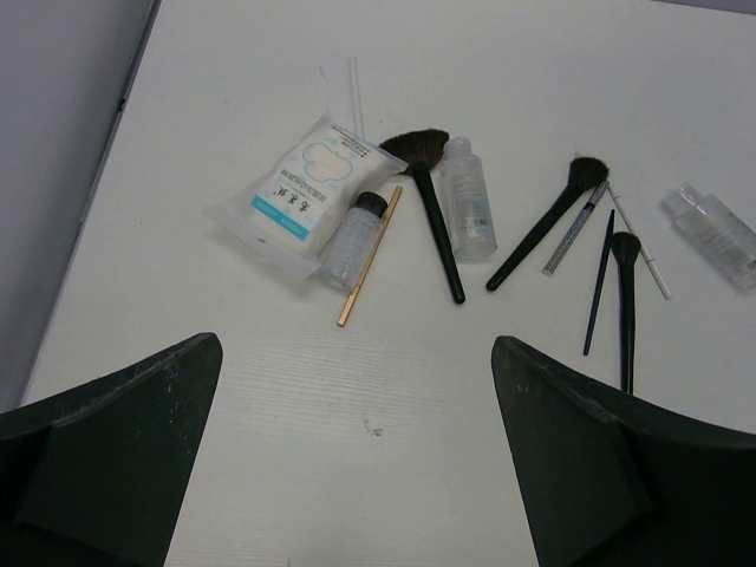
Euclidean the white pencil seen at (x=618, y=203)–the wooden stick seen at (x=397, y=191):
9.0 inches.
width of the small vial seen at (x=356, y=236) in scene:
1.3 inches.
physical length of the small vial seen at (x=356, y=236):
3.6 inches.
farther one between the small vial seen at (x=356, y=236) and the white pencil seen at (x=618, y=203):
The white pencil.
